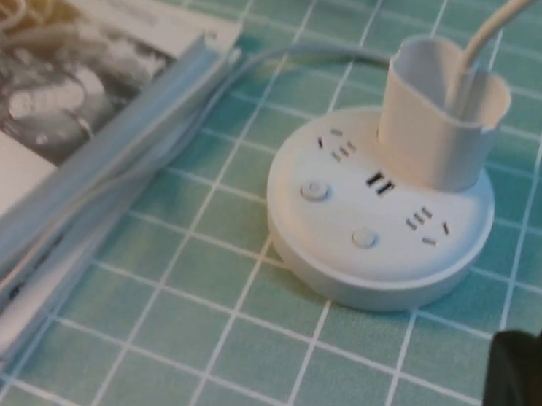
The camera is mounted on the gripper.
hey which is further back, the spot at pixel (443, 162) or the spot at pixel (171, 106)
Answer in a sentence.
The spot at pixel (171, 106) is the more distant one.
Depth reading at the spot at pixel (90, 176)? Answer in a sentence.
Its depth is about 402 mm.
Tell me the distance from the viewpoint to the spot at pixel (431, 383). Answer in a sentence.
The camera is 352 mm from the spot at pixel (431, 383).
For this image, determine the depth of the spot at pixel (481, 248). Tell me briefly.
369 mm.
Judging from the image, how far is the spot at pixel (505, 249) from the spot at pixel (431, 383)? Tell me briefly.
Estimated: 99 mm.
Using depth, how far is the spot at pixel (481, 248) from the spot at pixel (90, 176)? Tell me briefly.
Roughly 233 mm.
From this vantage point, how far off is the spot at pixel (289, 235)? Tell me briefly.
Depth: 371 mm.
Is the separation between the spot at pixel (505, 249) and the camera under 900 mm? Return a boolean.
True
